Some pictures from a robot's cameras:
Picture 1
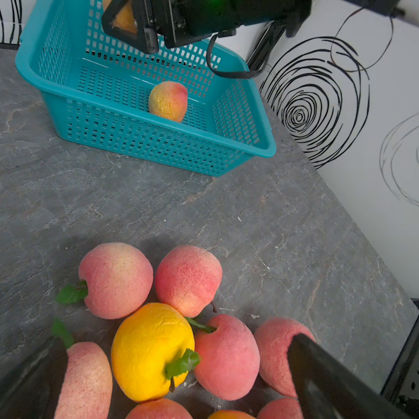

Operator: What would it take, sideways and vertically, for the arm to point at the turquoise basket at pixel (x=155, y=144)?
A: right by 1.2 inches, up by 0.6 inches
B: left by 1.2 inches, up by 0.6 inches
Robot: B
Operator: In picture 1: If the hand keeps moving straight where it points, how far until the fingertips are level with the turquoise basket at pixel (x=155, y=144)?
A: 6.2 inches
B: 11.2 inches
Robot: B
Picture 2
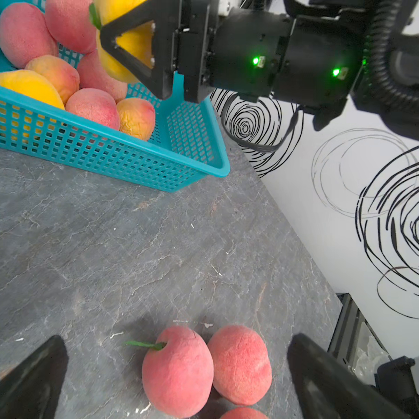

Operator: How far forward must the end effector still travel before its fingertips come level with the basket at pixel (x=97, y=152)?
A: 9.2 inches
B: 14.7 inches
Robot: A
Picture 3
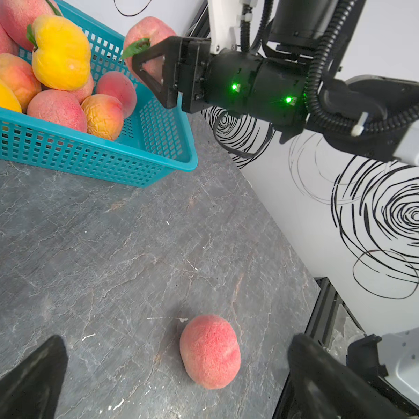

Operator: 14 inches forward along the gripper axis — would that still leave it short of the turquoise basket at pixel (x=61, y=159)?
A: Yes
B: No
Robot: B
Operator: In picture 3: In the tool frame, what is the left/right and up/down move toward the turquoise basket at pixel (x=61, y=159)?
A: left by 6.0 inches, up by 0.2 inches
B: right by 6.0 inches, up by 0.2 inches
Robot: A
